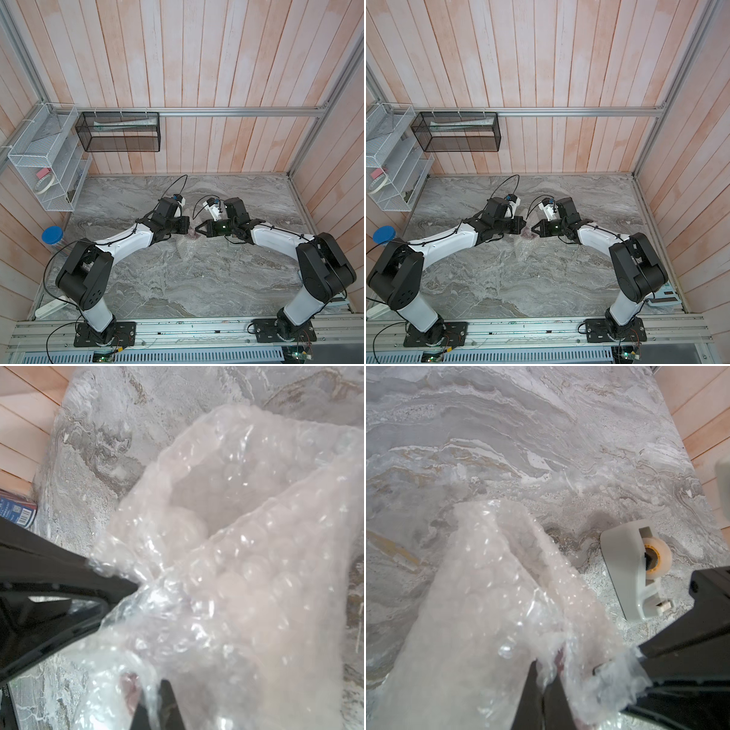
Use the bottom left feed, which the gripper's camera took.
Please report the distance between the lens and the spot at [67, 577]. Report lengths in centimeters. 8.6
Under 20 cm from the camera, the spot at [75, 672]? nope
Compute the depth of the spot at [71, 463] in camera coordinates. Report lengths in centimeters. 43.8
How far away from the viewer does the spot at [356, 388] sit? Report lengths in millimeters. 179
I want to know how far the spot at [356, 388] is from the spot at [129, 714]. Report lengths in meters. 0.221
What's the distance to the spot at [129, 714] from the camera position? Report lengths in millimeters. 73
